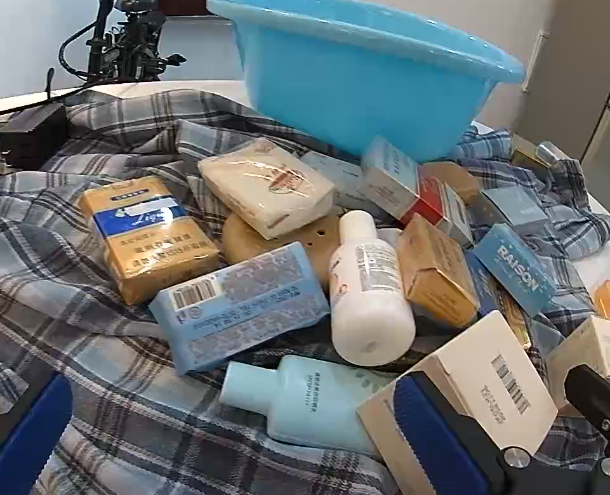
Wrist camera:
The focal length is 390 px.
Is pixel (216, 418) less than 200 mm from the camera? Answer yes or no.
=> Yes.
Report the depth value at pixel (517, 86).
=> 1565 mm.
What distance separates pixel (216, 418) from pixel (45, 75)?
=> 1687 mm.
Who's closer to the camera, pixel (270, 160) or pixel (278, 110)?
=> Pixel (270, 160).
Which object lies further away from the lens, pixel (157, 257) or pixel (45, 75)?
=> Pixel (45, 75).
